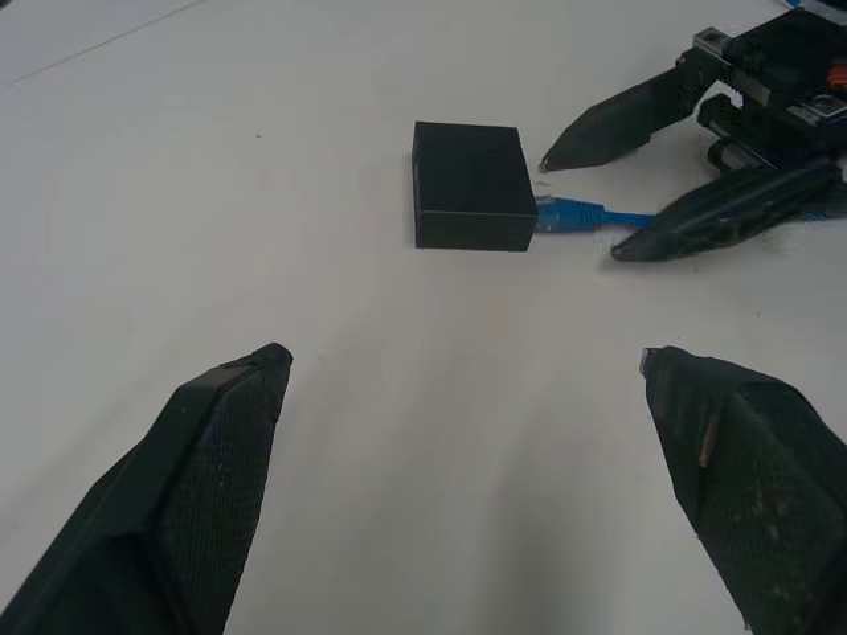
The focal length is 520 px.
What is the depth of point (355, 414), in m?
0.154
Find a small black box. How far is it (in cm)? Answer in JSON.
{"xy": [474, 201], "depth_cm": 18.8}
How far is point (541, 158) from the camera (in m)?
0.232
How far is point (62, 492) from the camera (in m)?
0.135
